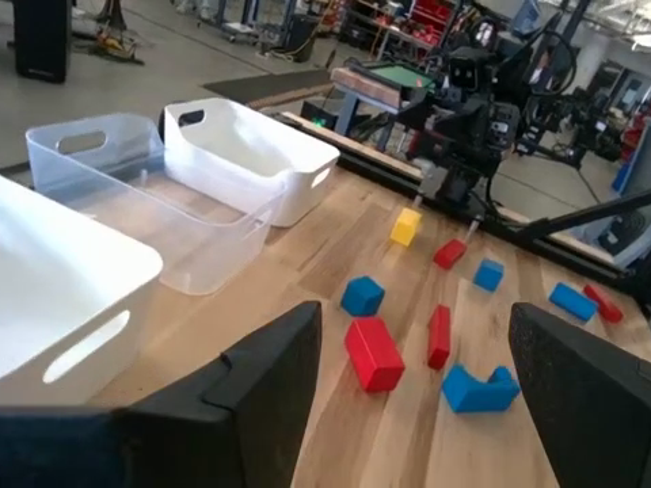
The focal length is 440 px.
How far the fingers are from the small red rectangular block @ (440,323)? 34.1 centimeters
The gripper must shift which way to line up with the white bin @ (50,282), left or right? Left
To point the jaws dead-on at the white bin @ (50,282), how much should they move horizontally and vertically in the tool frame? Left 25.7 centimeters, down 7.8 centimeters
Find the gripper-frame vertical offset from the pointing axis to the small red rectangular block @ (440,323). Down 16.7 centimeters
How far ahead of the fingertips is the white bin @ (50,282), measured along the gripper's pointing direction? 19.6 centimeters
